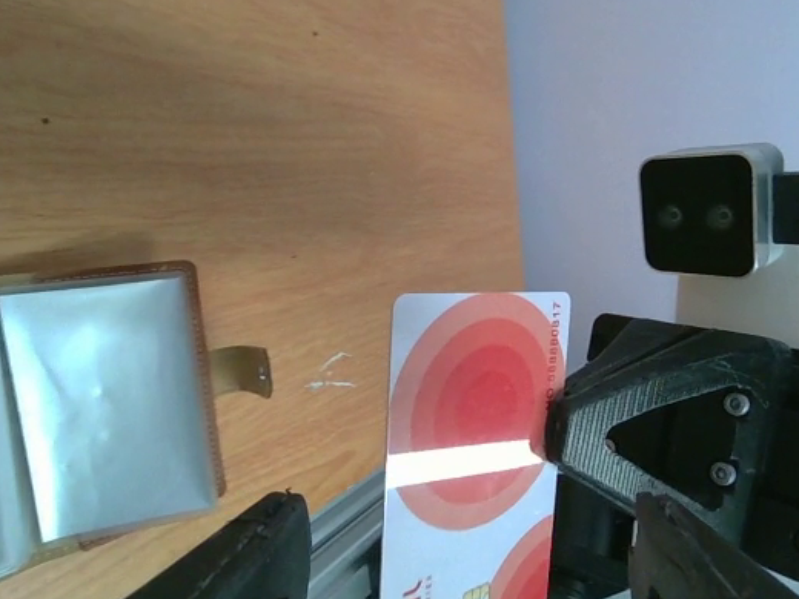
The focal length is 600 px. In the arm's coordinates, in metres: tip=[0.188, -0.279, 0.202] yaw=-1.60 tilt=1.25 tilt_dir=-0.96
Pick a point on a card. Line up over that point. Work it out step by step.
Card: at (478, 360)
Where the gripper would land: left of the picture
Error right in the picture ≈ 0.029 m
Error up in the picture ≈ 0.029 m
Picture right, in the arm's axes = (cos(yaw), sin(yaw)) = (cos(-1.60), sin(-1.60)) = (-0.029, -1.000)
Picture up, in the arm's axes = (-sin(yaw), cos(yaw)) = (1.000, -0.029)
Move = error right × picture right + error up × picture up = 0.029 × (-0.029, -1.000) + 0.029 × (1.000, -0.029) = (0.028, -0.030) m
New position = tip + move = (0.188, -0.279) + (0.028, -0.030) = (0.216, -0.309) m
Distance to move = √(0.028² + (-0.030)²) = 0.041 m
Lined up to begin with (within 0.02 m)? 0.041 ≥ 0.02, so no
